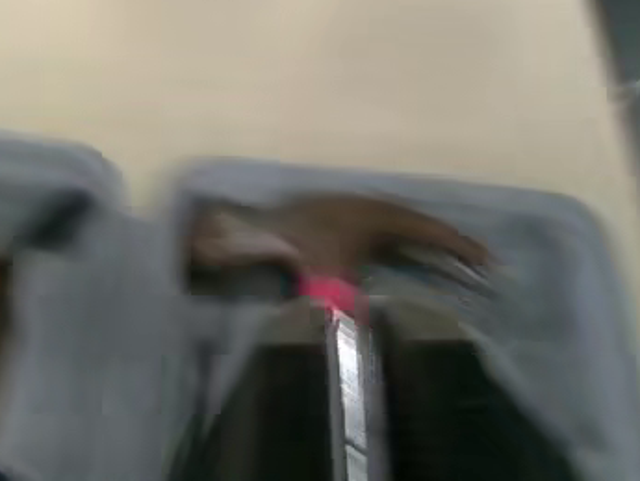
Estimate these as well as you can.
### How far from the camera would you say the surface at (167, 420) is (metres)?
The camera is separated from the surface at (167, 420) by 0.154 metres.

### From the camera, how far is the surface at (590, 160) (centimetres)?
In camera coordinates, the surface at (590, 160) has a depth of 23.8 centimetres.

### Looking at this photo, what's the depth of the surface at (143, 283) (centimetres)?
The range from the camera to the surface at (143, 283) is 17.0 centimetres.

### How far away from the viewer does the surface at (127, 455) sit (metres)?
The camera sees the surface at (127, 455) at a depth of 0.147 metres.

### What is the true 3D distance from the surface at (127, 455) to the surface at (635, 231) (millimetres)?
The direct distance between the surface at (127, 455) and the surface at (635, 231) works out to 161 millimetres.

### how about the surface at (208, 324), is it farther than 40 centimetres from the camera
no

